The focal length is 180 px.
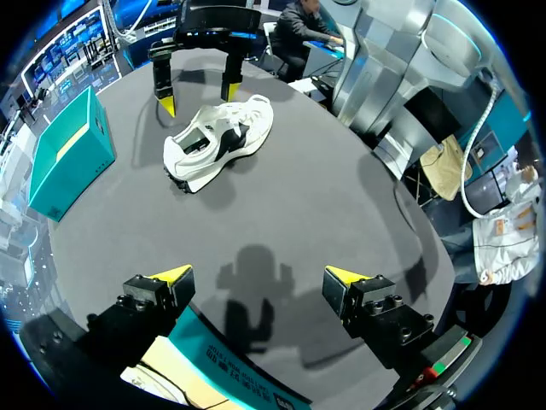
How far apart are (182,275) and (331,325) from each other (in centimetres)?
33.0

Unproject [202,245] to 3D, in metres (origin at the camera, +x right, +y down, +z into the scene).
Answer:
(-0.121, 0.076, 0.315)

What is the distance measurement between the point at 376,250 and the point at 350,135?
1.111 feet

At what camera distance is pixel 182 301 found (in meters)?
0.08

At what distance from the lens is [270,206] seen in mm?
361

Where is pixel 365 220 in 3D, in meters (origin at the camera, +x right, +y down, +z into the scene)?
(0.229, 0.038, 0.378)

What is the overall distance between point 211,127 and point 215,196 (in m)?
0.14

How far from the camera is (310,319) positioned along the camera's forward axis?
0.29 m

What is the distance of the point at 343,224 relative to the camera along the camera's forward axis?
36.7 cm

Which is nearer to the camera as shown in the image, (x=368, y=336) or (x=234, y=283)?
(x=368, y=336)

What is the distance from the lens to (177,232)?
316 mm

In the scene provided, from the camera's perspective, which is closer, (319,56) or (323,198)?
(323,198)

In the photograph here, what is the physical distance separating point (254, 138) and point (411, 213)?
1.591 ft

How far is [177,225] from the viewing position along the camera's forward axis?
0.32 m

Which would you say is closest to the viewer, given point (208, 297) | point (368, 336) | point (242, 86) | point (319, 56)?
point (368, 336)

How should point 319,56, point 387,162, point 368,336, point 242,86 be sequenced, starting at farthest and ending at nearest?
1. point 319,56
2. point 387,162
3. point 242,86
4. point 368,336

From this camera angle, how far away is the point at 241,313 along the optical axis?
0.912ft

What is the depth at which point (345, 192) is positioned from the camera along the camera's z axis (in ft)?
1.30

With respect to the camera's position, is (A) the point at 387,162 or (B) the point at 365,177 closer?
(B) the point at 365,177

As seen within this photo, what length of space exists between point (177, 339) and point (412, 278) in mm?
530

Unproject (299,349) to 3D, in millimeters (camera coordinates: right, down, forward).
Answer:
(60, 278, 260)

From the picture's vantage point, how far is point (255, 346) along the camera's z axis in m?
0.26

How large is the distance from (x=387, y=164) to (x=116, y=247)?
1.11 metres
